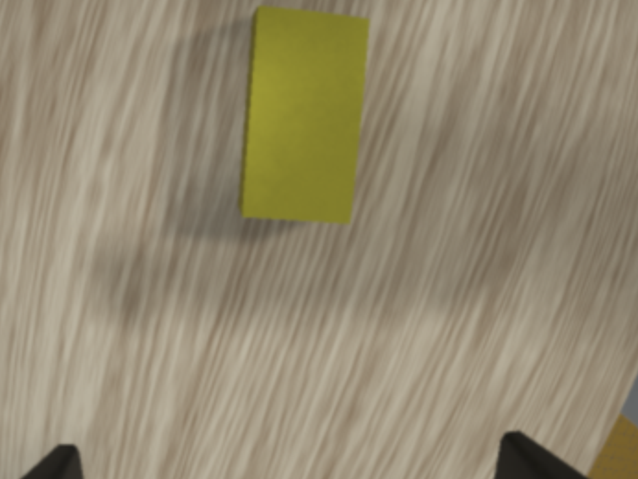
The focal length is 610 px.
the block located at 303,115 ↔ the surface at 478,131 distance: 0.071 m.
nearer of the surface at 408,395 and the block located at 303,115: The block located at 303,115.
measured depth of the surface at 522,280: 0.233 m.
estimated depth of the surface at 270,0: 0.193 m.
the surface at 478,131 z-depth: 0.216 m.
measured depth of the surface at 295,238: 0.212 m.
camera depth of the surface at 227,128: 0.199 m.
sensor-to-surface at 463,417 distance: 0.242 m.
